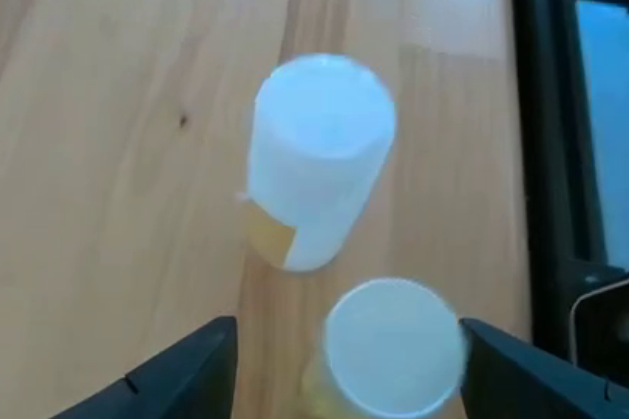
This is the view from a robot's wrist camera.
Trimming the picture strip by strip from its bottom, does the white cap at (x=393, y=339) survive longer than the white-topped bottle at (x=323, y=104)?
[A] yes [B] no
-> [B] no
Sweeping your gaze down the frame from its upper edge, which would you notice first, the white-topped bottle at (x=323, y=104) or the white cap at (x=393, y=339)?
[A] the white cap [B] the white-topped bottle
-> [B] the white-topped bottle
